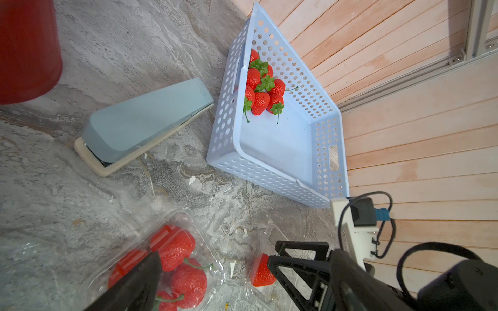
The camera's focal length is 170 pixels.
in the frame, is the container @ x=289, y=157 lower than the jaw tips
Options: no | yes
no
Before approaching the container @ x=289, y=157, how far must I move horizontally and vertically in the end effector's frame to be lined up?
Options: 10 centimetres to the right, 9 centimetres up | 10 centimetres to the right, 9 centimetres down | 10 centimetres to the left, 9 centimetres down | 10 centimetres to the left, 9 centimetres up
10 centimetres to the right, 9 centimetres down
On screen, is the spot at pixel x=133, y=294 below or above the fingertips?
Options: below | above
below
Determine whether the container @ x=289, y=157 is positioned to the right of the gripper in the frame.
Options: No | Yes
Yes
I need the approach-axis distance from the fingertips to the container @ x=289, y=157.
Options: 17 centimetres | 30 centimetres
30 centimetres
